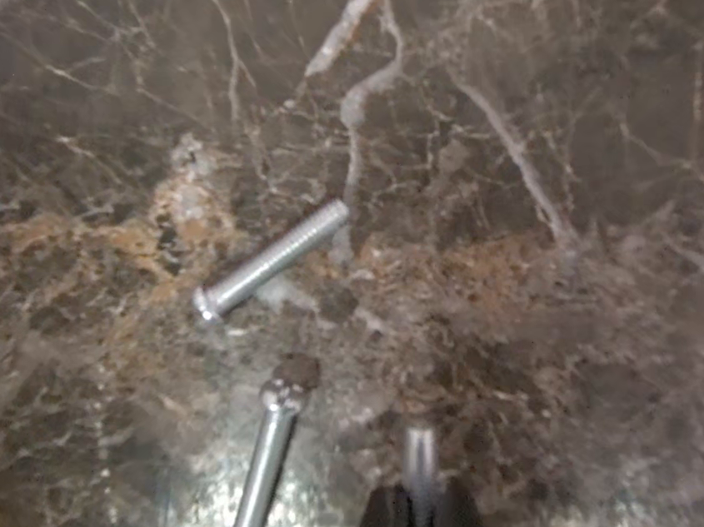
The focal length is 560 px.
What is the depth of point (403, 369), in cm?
11.3
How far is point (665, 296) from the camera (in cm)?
11.0
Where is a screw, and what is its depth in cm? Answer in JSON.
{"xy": [213, 300], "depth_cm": 10.7}
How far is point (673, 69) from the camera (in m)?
0.107
